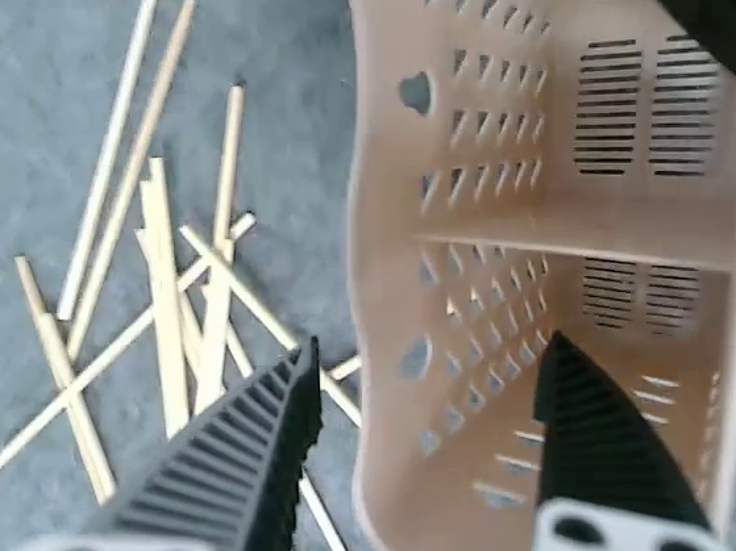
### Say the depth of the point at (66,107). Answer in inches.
It's 13.3 inches away.

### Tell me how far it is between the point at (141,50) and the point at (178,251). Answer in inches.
Around 4.4 inches.

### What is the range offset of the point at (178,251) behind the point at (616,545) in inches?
My estimate is 10.0 inches.

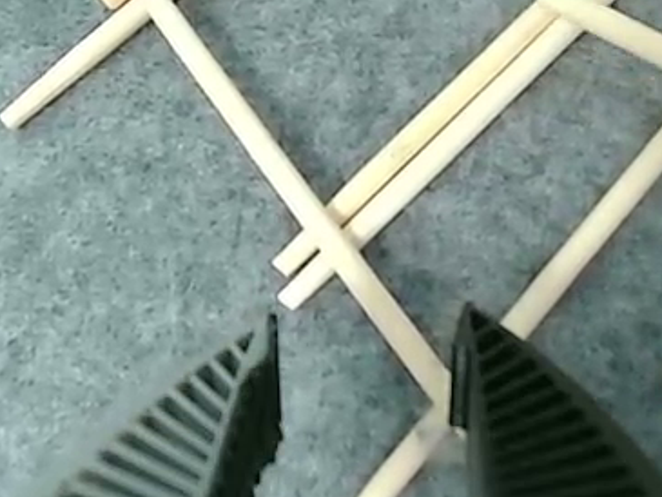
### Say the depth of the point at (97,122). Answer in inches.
It's 7.1 inches away.

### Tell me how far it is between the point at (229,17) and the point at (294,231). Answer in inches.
Around 2.0 inches.

